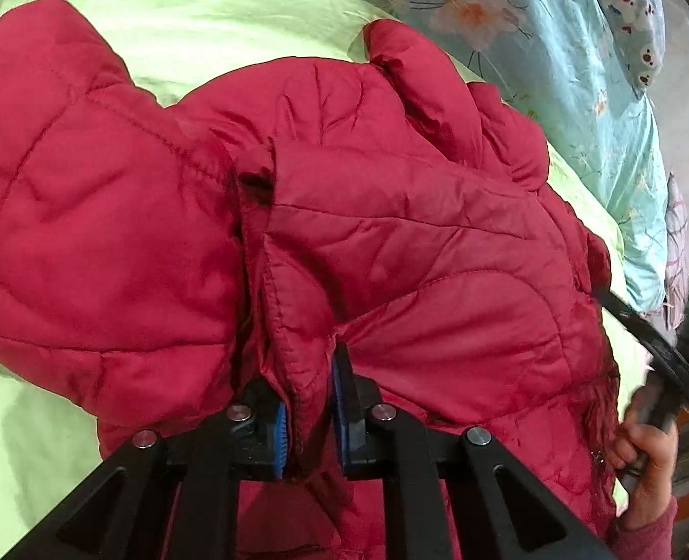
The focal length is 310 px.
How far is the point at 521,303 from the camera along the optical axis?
0.141 metres

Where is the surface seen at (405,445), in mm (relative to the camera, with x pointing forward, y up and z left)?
(64, -38, -15)

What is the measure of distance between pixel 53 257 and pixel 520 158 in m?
0.347

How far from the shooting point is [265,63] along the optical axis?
156 mm

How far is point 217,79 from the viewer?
0.467 feet

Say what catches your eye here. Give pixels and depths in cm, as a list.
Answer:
- red quilted puffer jacket (401,256): 11.2 cm

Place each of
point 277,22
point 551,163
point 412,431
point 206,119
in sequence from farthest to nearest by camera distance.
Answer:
point 551,163
point 277,22
point 206,119
point 412,431

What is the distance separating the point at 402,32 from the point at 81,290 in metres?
0.276

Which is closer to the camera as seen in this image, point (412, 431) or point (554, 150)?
point (412, 431)

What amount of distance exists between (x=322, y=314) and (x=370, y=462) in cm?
5.2

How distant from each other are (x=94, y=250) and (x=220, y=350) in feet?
0.165

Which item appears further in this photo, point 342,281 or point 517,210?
point 517,210

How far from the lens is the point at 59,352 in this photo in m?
0.055

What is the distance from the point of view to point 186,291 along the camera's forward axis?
0.277 ft

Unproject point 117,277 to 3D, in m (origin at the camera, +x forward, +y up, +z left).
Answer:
(0.065, 0.000, 0.058)

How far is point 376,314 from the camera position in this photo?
0.395 feet

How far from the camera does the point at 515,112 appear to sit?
262mm

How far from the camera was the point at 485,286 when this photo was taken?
0.132 metres
